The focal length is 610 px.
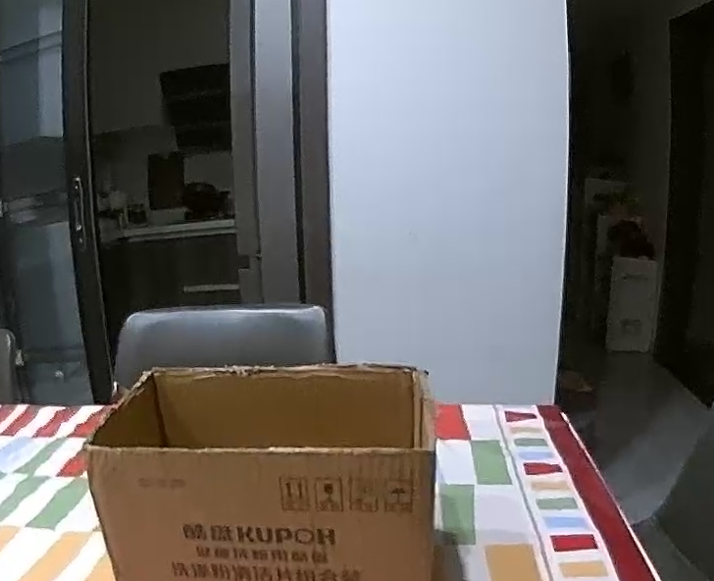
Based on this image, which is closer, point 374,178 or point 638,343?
point 374,178

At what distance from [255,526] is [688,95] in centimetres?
354.8

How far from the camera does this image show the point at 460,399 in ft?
5.222

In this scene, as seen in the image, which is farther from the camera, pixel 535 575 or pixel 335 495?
pixel 535 575

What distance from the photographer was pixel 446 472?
24.21 inches

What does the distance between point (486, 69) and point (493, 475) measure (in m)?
1.130

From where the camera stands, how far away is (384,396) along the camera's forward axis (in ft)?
1.600

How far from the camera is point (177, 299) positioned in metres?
3.722

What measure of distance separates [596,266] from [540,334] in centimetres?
229.8

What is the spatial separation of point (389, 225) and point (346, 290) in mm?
200

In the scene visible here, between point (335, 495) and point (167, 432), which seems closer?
point (335, 495)

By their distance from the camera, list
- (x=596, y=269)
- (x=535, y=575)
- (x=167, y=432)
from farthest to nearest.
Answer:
(x=596, y=269) → (x=167, y=432) → (x=535, y=575)

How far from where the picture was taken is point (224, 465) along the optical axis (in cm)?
35.0

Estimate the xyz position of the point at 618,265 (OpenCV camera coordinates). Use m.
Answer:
(1.532, -0.206, 3.371)

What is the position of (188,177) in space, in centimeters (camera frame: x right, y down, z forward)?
(-107.2, -76.8, 379.1)

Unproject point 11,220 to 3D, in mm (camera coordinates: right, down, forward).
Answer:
(-1106, -287, 1737)

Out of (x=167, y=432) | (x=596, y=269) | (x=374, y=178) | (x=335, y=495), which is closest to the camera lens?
(x=335, y=495)

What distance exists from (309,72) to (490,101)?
0.450m

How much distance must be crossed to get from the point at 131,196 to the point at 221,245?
2.635ft

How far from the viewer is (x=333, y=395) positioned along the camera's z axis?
49.0 centimetres

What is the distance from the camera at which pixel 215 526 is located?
0.362 meters

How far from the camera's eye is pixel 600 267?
139.50 inches

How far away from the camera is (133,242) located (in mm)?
3658
